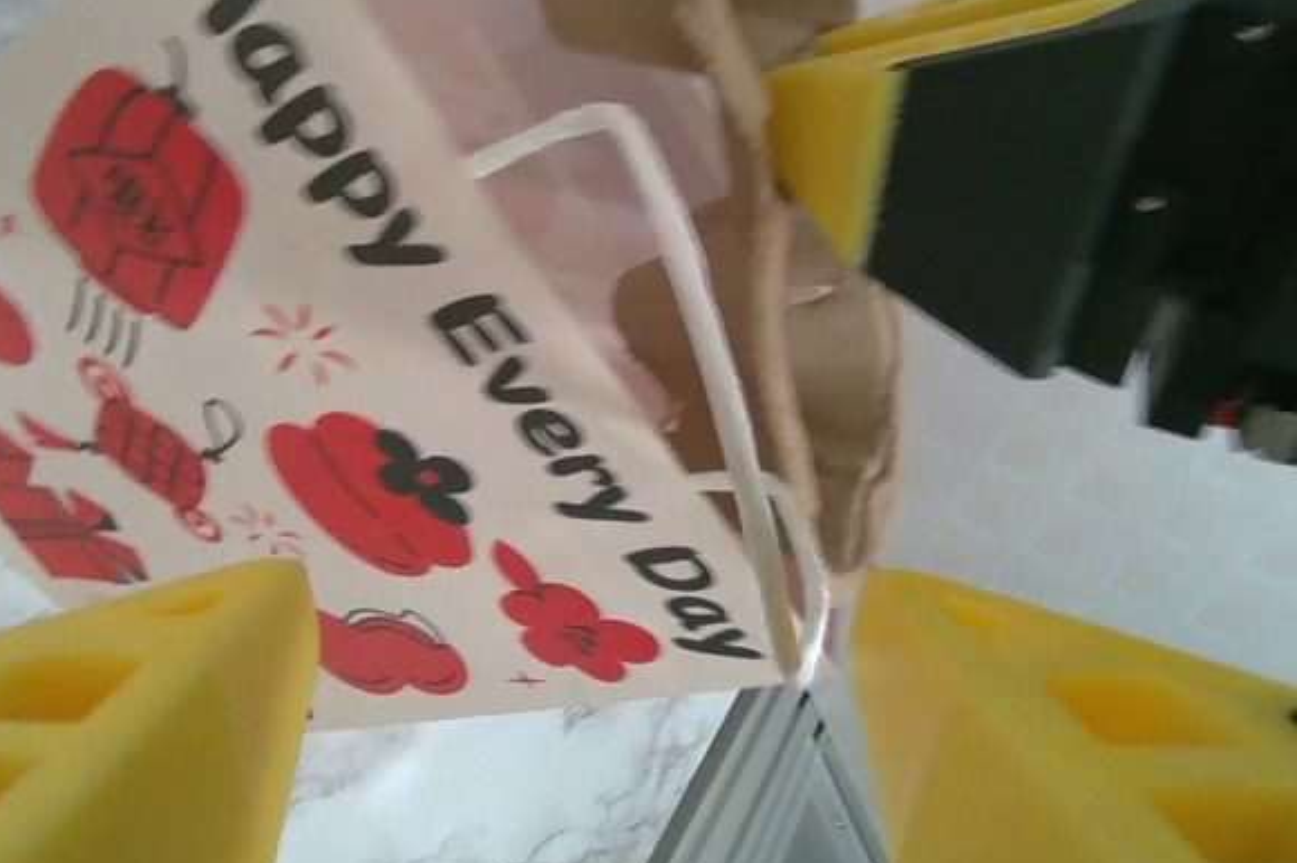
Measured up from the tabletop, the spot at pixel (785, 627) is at 264 mm.
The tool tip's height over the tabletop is 296 mm.
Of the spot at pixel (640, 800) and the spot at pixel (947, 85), the spot at pixel (947, 85) is higher.
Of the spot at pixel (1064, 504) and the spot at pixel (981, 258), the spot at pixel (981, 258) is higher.
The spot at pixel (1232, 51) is 369 mm above the tabletop.
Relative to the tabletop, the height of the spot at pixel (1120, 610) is 243 mm.
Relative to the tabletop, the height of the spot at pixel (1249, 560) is 320 mm.
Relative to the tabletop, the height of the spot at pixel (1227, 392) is 355 mm.
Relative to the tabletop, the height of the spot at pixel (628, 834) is 0 mm.
